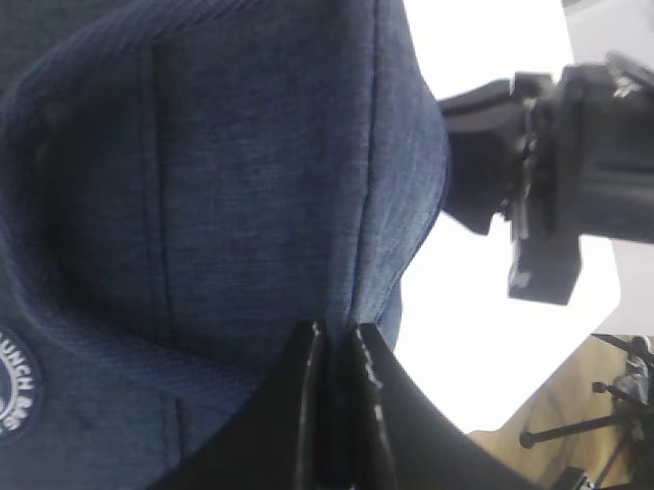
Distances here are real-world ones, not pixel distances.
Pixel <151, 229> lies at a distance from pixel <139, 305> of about 0.8 inches.
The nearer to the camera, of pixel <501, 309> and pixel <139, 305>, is pixel <139, 305>.
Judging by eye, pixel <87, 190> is 5.4 inches from the camera.
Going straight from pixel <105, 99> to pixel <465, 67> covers 19.5 inches.
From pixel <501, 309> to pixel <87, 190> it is 20.3 inches.
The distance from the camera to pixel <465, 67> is 21.9 inches.
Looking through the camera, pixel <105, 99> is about 5.1 inches away.
